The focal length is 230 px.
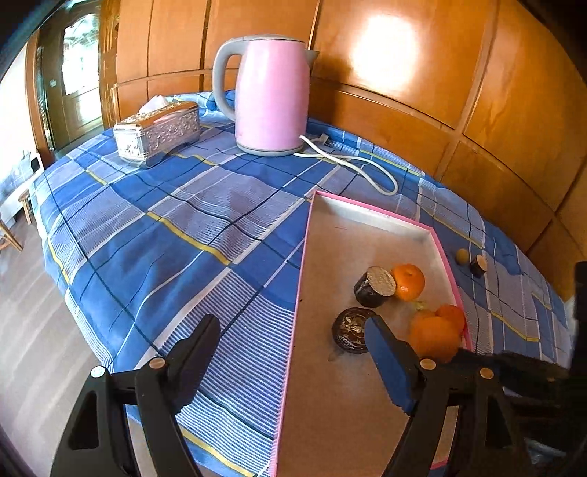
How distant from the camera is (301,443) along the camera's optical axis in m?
0.12

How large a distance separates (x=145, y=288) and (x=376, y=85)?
1.873ft

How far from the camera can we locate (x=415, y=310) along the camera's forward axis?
21.7cm

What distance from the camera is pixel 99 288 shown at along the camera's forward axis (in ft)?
0.57

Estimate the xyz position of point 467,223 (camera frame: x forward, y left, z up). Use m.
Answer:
(0.367, -0.372, 0.068)

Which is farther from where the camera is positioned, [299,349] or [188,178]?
[188,178]

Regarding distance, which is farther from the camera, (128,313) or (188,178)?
(188,178)

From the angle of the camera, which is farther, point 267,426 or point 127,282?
point 127,282

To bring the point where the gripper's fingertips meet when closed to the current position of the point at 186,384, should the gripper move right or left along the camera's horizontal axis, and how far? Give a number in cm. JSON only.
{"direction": "left", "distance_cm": 3.9}

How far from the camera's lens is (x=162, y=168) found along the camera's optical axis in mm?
344

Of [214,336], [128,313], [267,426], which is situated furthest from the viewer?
[128,313]

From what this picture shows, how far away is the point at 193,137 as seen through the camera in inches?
16.62

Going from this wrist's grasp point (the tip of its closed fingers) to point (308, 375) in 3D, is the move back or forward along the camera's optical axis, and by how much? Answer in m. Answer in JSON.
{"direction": "forward", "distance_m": 0.030}

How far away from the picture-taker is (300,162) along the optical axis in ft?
1.31

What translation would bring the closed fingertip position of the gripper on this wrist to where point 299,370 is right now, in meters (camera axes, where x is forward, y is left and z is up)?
(0.032, -0.007, -0.056)

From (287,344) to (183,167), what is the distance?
1.128 feet

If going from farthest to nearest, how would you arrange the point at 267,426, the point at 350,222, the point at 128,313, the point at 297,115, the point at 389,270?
the point at 297,115, the point at 350,222, the point at 389,270, the point at 128,313, the point at 267,426

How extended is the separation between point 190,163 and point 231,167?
0.275 ft

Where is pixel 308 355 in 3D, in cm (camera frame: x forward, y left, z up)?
(17.2, -1.4, -8.2)

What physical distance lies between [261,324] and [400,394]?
143mm

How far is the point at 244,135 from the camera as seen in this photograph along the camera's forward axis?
38.6 cm

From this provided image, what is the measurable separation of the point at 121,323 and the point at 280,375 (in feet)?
0.50

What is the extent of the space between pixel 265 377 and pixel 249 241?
0.14m

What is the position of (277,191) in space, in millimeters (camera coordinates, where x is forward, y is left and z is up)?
(324, 21, 94)

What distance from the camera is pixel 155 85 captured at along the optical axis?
0.61 m

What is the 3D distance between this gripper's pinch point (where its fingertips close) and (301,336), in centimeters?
6.1

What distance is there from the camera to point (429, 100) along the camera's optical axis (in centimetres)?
34.0
